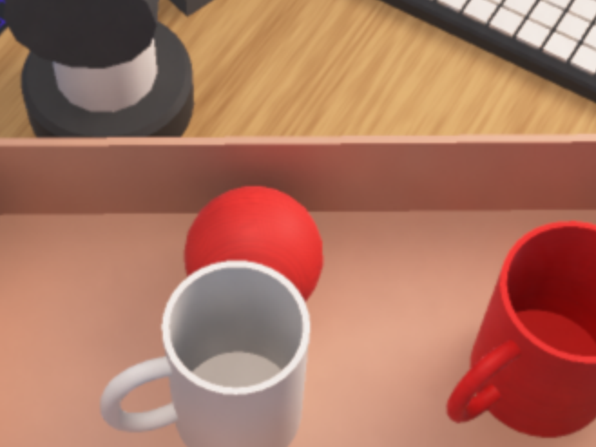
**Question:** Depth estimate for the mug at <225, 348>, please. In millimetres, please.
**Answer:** About 677 millimeters.

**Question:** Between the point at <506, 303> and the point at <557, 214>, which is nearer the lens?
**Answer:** The point at <506, 303>.

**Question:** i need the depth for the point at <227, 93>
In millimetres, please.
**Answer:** About 783 millimeters.

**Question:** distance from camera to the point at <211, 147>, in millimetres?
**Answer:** About 674 millimeters.

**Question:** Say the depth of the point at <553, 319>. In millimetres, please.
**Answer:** About 701 millimeters.

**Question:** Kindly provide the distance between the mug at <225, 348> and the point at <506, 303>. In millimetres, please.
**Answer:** About 163 millimeters.

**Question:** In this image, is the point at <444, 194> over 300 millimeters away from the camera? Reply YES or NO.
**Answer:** YES.

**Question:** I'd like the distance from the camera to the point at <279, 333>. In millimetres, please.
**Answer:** About 644 millimeters.

